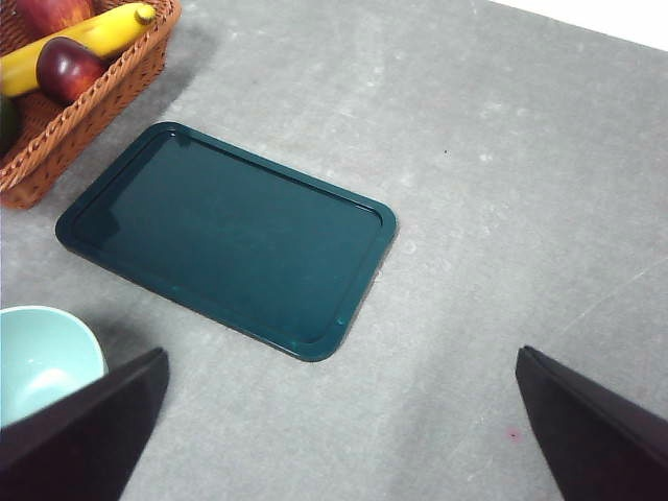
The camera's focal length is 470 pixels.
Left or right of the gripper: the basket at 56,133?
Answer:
left
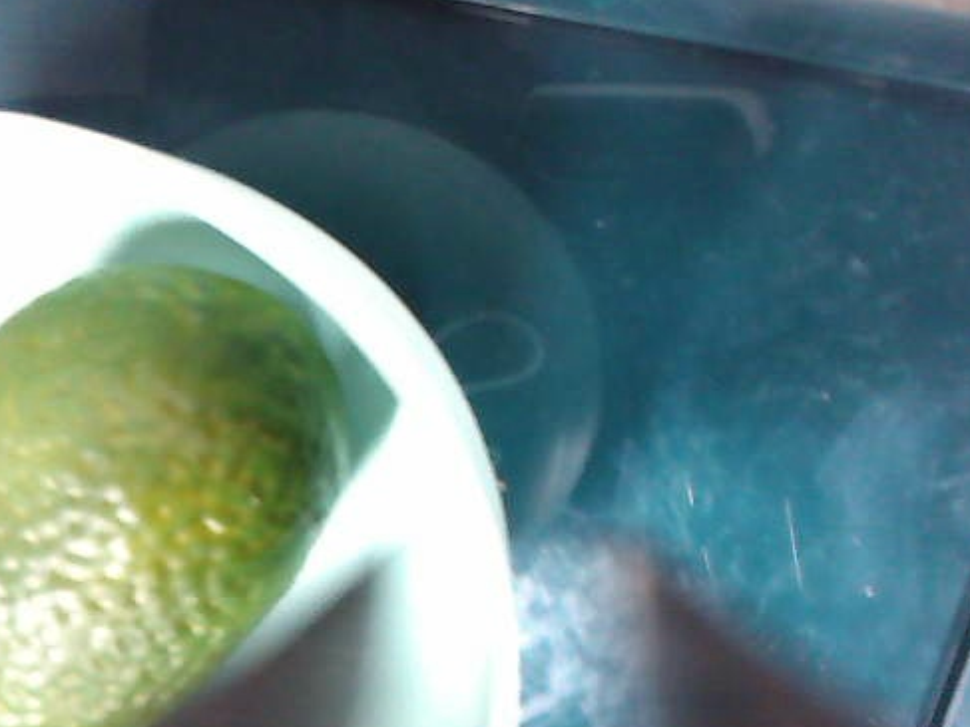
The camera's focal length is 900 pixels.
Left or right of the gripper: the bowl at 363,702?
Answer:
left
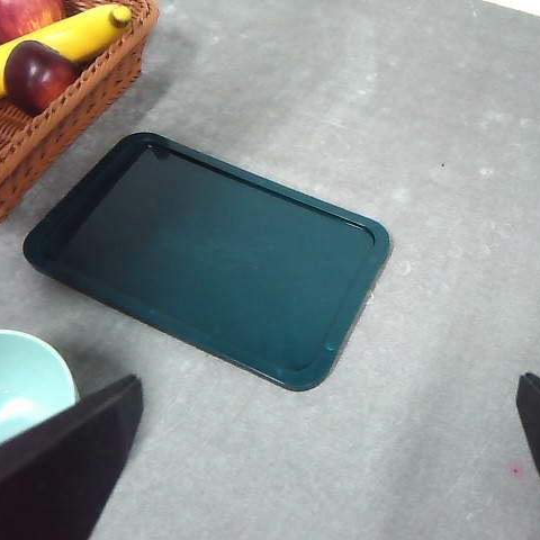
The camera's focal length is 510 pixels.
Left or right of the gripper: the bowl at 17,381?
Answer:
left
